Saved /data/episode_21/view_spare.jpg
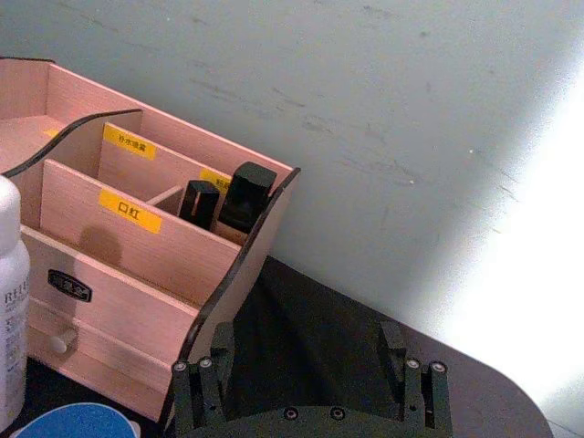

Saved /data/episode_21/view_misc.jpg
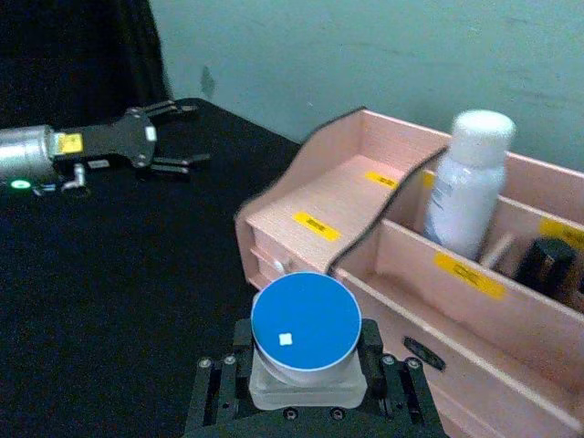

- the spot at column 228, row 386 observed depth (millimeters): 123
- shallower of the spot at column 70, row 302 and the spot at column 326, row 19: spot at column 70, row 302
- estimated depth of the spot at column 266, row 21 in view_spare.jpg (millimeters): 364
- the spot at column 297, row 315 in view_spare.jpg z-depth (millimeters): 363
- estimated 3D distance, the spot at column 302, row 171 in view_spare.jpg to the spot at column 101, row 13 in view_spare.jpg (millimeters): 294
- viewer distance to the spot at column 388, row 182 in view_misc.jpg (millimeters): 375
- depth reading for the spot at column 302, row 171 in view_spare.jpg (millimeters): 411
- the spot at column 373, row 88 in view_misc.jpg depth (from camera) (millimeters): 473
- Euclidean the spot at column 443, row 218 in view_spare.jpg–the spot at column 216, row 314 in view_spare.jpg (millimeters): 275
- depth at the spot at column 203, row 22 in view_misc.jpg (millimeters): 706
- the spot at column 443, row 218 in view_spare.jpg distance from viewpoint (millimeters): 388
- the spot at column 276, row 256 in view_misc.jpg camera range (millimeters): 335
